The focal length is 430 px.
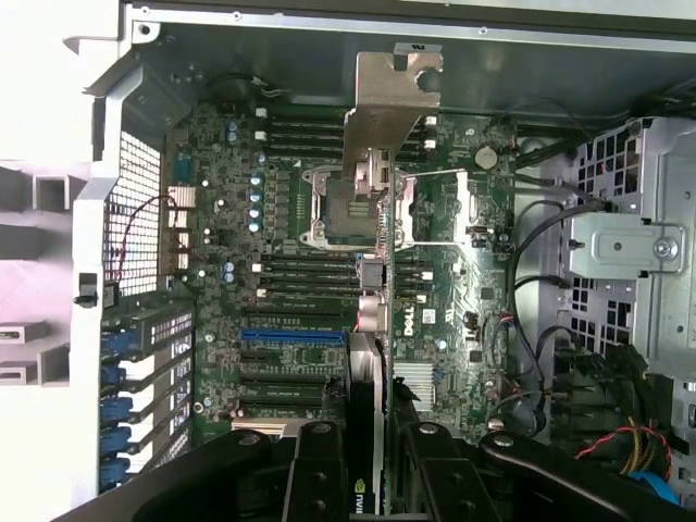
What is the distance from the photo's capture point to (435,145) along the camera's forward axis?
0.39m

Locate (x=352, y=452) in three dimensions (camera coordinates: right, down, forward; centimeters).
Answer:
(0.2, 5.7, 13.0)

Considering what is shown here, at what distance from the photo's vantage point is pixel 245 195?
38.3 cm

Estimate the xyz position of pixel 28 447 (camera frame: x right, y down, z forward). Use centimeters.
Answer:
(-30.3, 17.3, 40.3)

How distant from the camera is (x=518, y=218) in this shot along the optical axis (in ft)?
1.29

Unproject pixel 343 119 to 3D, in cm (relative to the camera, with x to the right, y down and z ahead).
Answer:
(-0.4, -13.1, 38.2)

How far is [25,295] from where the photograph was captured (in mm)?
393

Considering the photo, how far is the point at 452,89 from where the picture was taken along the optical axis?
33.8 centimetres

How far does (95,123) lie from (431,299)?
0.29 metres

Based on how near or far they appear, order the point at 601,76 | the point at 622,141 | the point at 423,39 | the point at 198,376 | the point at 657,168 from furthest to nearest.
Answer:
1. the point at 198,376
2. the point at 622,141
3. the point at 657,168
4. the point at 601,76
5. the point at 423,39

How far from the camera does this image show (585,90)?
32.2cm

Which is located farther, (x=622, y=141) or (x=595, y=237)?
(x=622, y=141)

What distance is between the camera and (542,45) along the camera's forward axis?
24.3 centimetres

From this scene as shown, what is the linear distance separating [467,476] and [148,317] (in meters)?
0.26

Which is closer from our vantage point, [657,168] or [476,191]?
[657,168]

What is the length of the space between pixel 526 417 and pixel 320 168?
0.970 ft

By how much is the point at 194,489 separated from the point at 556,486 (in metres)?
0.07

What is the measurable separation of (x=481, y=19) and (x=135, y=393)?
0.31 metres

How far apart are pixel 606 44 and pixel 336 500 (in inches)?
11.18

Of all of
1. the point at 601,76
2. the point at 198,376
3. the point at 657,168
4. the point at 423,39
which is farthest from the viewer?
the point at 198,376

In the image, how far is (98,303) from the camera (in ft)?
0.77

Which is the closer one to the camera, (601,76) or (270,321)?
(601,76)

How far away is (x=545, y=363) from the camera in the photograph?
39.1 cm
